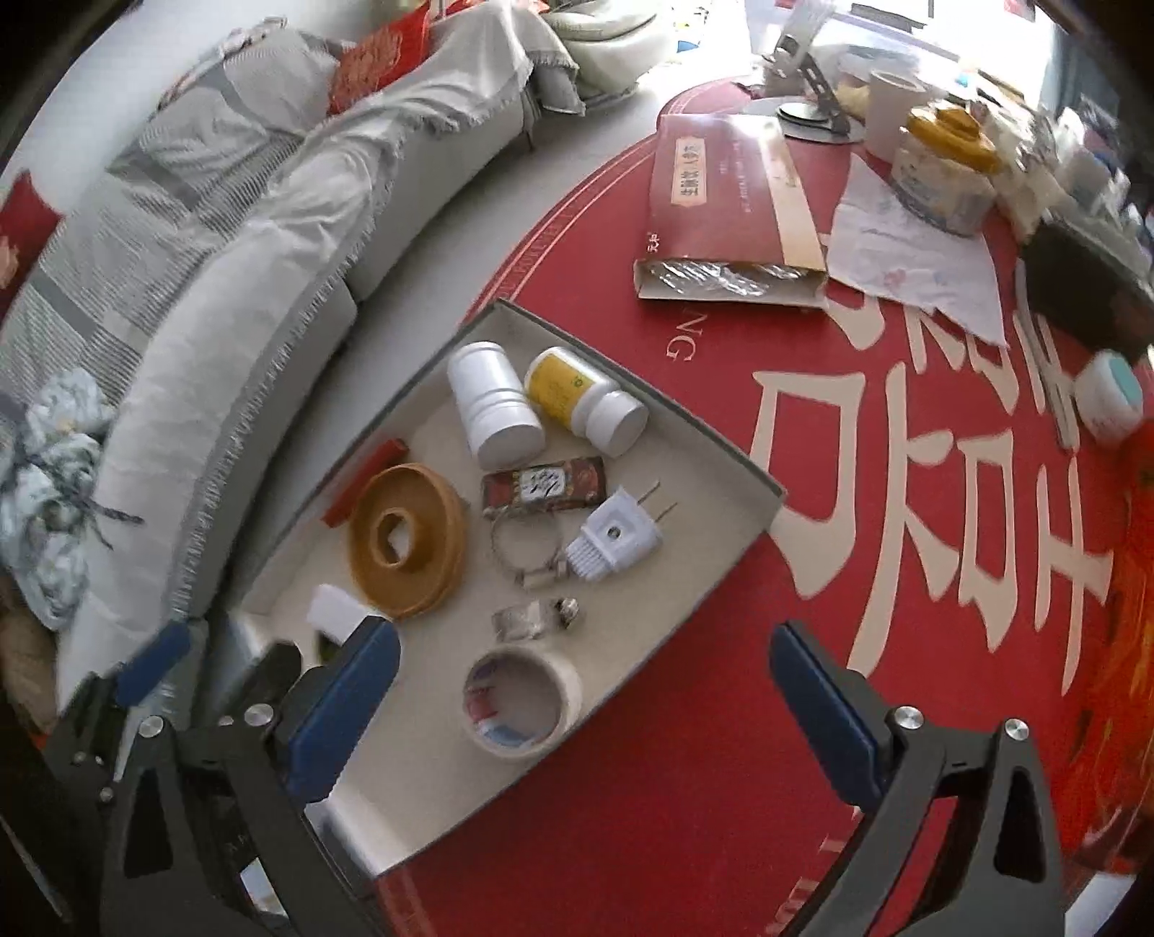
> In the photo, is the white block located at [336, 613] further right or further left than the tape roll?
Left
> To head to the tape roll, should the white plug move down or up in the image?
Down
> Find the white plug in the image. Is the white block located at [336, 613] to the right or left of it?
Left
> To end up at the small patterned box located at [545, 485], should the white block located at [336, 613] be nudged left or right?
Right
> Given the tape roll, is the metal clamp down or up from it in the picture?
Up
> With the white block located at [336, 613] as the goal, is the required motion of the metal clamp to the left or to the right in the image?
Left
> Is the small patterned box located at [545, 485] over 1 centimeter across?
Yes
